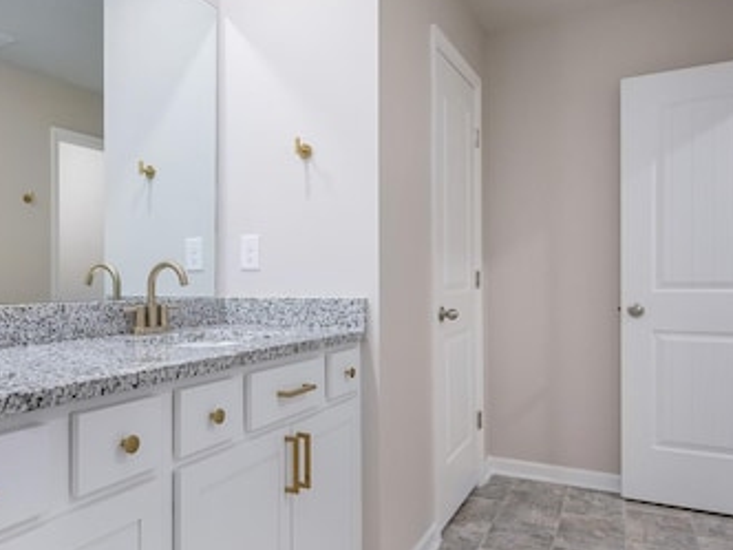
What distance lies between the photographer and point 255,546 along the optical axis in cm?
129

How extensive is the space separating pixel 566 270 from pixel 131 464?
2699 mm

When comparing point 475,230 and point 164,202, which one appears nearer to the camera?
point 164,202

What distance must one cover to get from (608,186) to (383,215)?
1.68m

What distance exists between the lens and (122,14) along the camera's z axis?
1.74 metres

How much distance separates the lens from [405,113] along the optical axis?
216 cm

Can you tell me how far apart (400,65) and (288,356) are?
1.15 meters

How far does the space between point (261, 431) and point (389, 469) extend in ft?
2.47

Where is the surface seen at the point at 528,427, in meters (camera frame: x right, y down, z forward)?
(0.81, 0.79, 3.31)

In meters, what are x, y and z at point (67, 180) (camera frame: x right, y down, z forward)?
(-0.81, -0.26, 1.56)

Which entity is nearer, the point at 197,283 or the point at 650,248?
the point at 197,283

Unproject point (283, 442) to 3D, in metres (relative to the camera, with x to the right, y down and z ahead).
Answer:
(-0.20, 0.40, 1.43)

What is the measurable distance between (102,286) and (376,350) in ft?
2.77

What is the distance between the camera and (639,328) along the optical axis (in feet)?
9.95

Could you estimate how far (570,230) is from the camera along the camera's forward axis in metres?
3.26

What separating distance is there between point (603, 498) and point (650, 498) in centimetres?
19

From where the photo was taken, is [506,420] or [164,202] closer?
[164,202]

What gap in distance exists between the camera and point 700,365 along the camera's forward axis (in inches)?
116

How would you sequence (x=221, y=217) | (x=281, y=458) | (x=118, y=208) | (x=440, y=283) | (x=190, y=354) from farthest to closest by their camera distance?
(x=440, y=283) → (x=221, y=217) → (x=118, y=208) → (x=281, y=458) → (x=190, y=354)

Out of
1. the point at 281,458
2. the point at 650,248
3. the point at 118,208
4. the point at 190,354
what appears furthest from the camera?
the point at 650,248

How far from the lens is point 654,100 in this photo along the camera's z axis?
3.03 m

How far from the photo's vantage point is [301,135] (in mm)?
2012

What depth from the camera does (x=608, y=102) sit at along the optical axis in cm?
320
